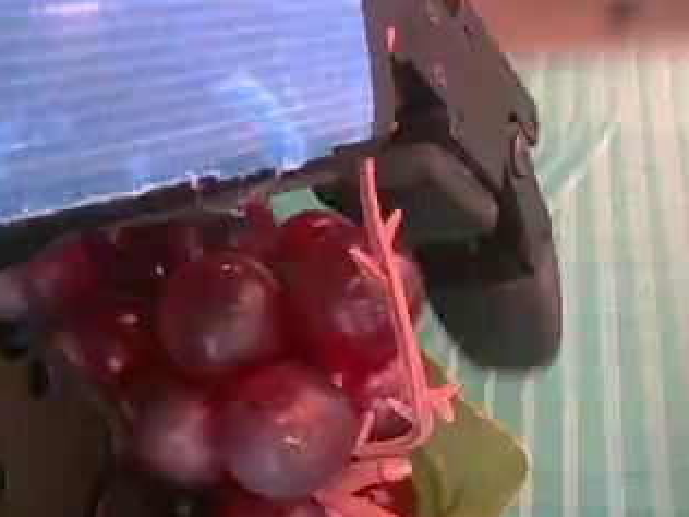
Q1. What is the distance between the camera and the spot at pixel column 685, row 173?
A1. About 26.7 cm from the camera.

Q2. Which sits closer to the camera, the spot at pixel column 613, row 212 or the spot at pixel column 670, row 452, in this frame?
A2. The spot at pixel column 670, row 452 is nearer.

Q3. Which is closer to where the photo was taken from, the spot at pixel column 650, row 476 or the spot at pixel column 622, row 269?
A3. Should be the spot at pixel column 650, row 476.

